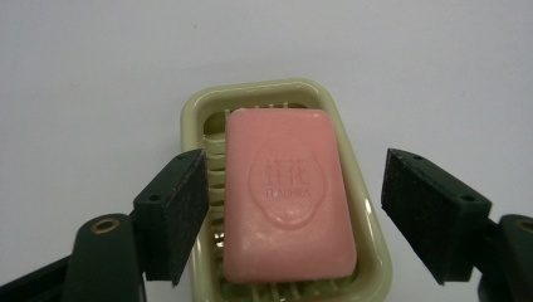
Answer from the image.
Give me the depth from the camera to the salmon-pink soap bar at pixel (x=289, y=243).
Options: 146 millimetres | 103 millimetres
103 millimetres
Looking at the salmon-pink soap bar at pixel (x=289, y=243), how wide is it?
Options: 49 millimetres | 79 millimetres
49 millimetres
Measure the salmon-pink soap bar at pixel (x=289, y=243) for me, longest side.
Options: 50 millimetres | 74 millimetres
74 millimetres
